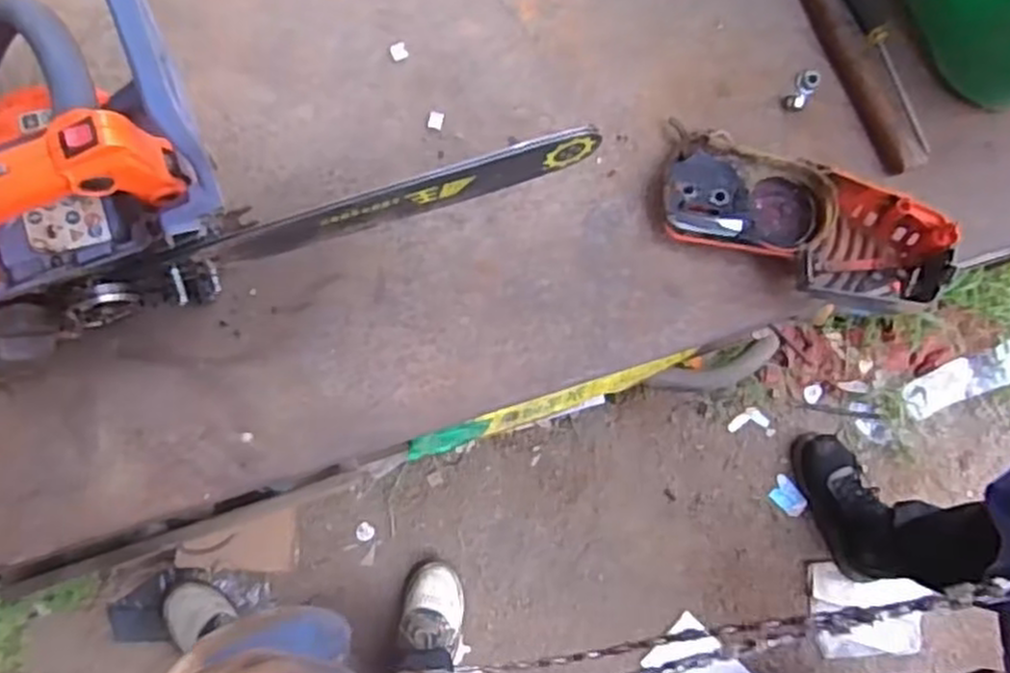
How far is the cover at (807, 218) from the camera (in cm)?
59.0
